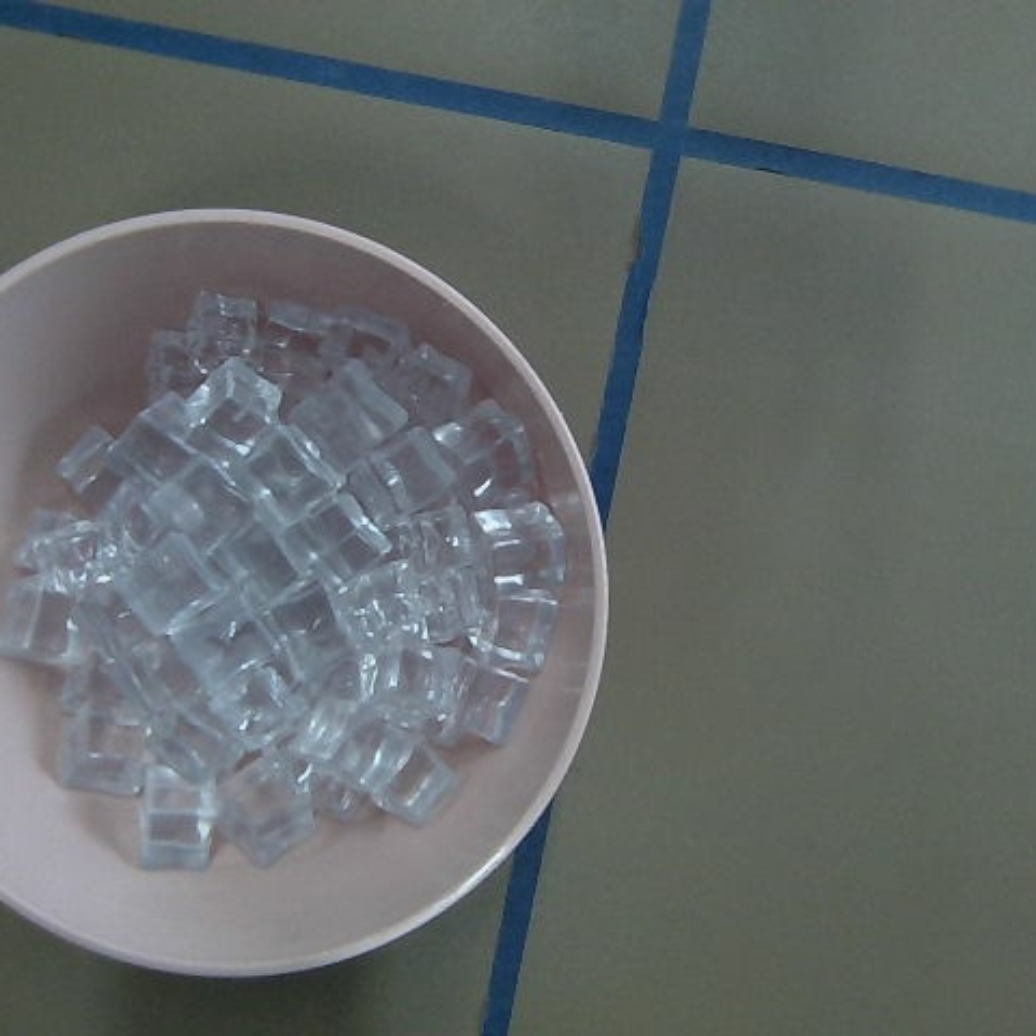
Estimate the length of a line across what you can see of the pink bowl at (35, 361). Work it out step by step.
Real size ≈ 20.1 cm
Edge pixels: (230, 210), (230, 974)
Apparent size = 974 - 210 = 764 px
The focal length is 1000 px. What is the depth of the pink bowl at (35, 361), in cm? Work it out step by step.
Depth = focal length × real size / apparent size = 1000 × 20.1 / 764 = 26.3 cm
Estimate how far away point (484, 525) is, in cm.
30.3
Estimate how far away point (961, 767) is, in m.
0.36
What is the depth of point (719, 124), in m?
0.35
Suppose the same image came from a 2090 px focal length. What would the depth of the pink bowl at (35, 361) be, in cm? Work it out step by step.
Depth = focal length × real size / apparent size = 2090 × 20.1 / 764 = 55.0 cm
